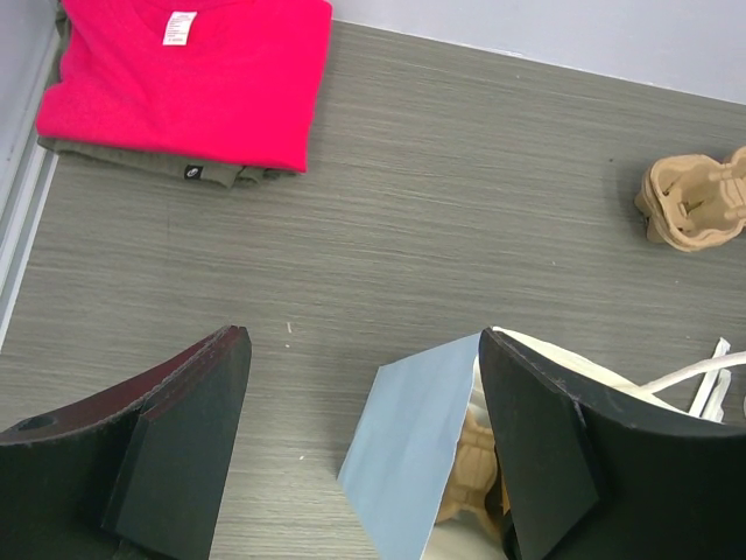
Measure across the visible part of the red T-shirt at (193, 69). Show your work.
Actual size ≈ 23.7 cm
Edges: (67, 52), (317, 87)
Apparent size = √((317 − 67)² + (87 − 52)²) = 252 px
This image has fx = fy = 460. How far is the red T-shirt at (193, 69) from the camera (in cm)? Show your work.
Depth = focal length × actual size ÷ apparent size = 460 × 23.7 ÷ 252 = 43.3 cm
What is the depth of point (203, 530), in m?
0.108
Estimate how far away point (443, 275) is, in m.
0.479
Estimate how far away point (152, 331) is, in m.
0.417
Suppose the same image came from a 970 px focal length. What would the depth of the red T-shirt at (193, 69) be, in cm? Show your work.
Depth = focal length × actual size ÷ apparent size = 970 × 23.7 ÷ 252 = 91.2 cm
